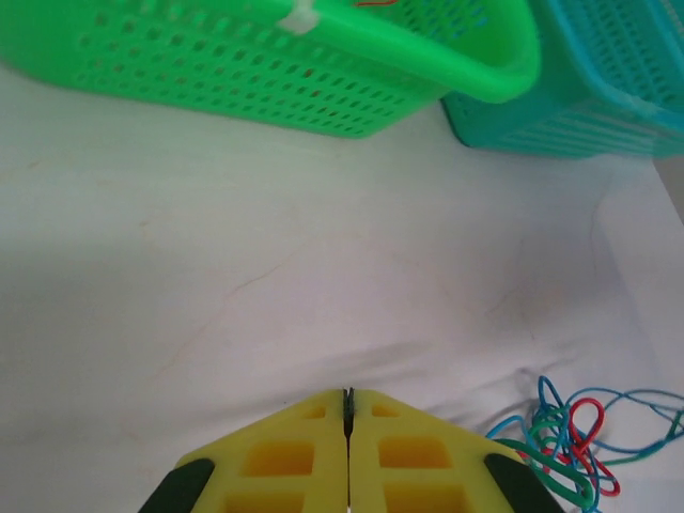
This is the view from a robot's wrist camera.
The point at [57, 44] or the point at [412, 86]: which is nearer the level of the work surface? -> The point at [57, 44].
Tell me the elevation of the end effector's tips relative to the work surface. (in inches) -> 3.4 in.
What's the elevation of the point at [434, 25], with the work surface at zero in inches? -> 2.2 in.
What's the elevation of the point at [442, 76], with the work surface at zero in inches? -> 3.7 in.
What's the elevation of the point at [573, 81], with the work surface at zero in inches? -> 3.7 in.
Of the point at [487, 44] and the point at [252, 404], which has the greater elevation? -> The point at [487, 44].
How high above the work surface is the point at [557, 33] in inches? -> 4.0 in.
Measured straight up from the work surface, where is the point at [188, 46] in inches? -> 2.2 in.
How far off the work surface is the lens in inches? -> 6.6 in.
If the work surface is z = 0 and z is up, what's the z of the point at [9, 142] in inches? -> 0.0 in.
